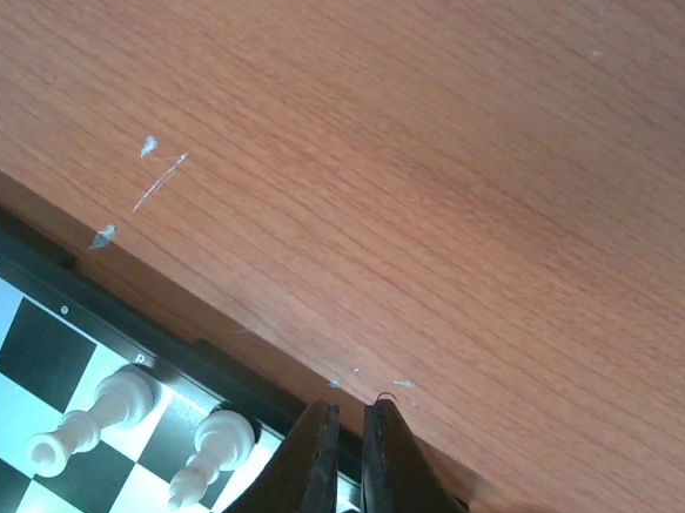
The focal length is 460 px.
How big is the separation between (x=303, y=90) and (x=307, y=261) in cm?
5.6

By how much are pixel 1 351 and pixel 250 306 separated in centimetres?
9.1

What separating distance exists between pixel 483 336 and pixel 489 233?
3.5 centimetres

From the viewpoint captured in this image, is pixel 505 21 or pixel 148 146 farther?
pixel 148 146

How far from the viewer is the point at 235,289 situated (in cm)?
16.5

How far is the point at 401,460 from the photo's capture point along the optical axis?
64 mm

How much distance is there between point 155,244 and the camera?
0.167m

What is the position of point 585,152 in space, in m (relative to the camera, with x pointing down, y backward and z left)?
(-0.032, -0.139, -0.074)

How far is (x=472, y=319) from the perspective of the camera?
15.2 cm

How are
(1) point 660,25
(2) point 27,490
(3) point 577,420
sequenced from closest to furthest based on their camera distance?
(1) point 660,25 → (3) point 577,420 → (2) point 27,490

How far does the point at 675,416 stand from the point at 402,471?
0.436 feet

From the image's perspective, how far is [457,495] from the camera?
162mm

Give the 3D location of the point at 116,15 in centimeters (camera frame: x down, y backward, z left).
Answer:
(-8.2, -15.7, 7.7)

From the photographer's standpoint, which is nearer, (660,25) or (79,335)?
(660,25)

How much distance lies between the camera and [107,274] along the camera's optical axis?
0.172m

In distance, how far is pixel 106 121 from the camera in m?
0.164

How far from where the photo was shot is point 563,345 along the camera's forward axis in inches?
5.85

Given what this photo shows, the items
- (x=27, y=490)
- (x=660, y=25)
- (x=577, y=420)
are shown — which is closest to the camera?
(x=660, y=25)

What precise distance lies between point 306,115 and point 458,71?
5.0 cm

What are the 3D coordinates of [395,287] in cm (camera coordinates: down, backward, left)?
(1.0, -15.5, -1.8)

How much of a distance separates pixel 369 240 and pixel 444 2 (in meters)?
0.076

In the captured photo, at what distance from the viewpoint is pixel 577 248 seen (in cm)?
14.3
